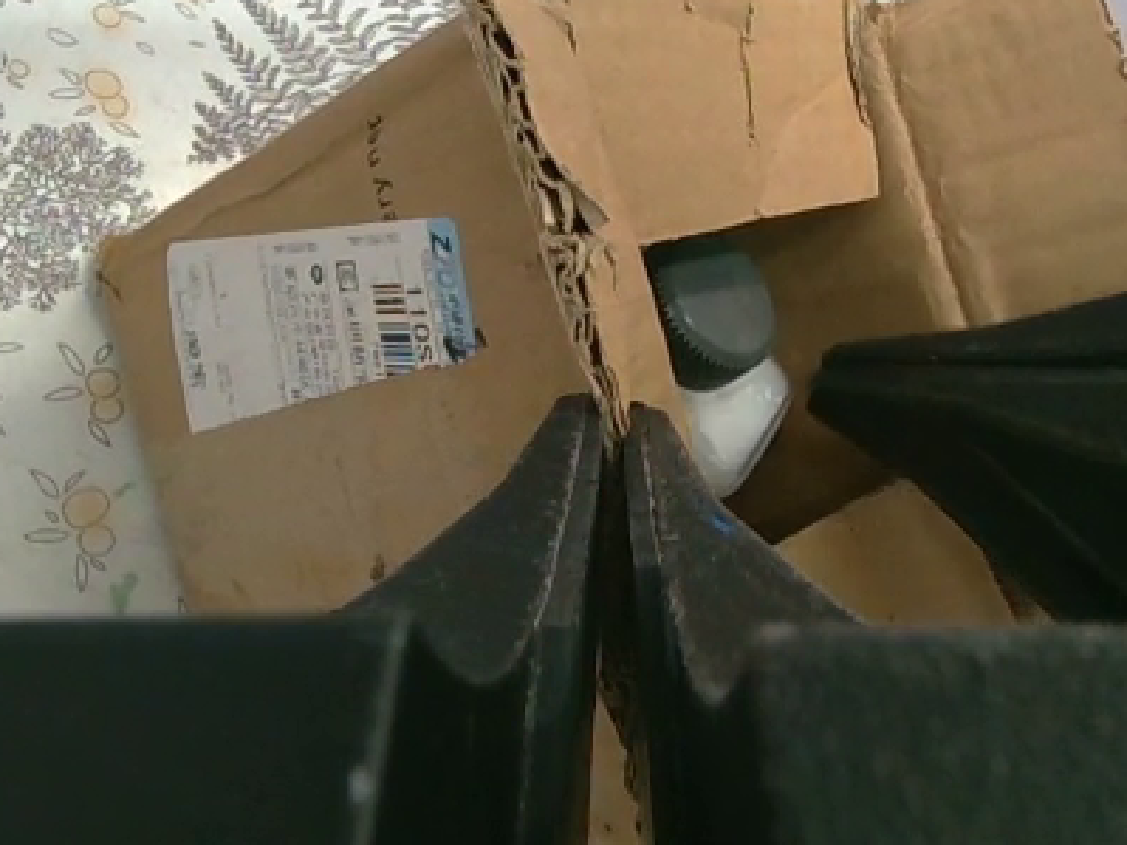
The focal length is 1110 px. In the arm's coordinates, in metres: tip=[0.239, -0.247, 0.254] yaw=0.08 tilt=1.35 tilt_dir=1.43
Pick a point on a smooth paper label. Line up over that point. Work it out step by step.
Smooth paper label: at (297, 315)
Going straight down, the gripper lands at: (34, 582)
Error right in the picture ≈ 0.004 m
Error up in the picture ≈ 0.045 m
Picture right, in the arm's axes = (cos(yaw), sin(yaw)) = (cos(0.08), sin(0.08)) = (0.997, 0.080)
Picture up, in the arm's axes = (-sin(yaw), cos(yaw)) = (-0.080, 0.997)
Move = error right * picture right + error up * picture up = 0.004 * (0.997, 0.080) + 0.045 * (-0.080, 0.997) = (0.000, 0.045) m
Goal = tip + move = (0.239, -0.247) + (0.000, 0.045) = (0.239, -0.202) m
Length of the move = sqrt(0.000^2 + 0.045^2) = 0.045 m
Lined up to begin with (within 0.02 m)? 0.045 >= 0.02, so no
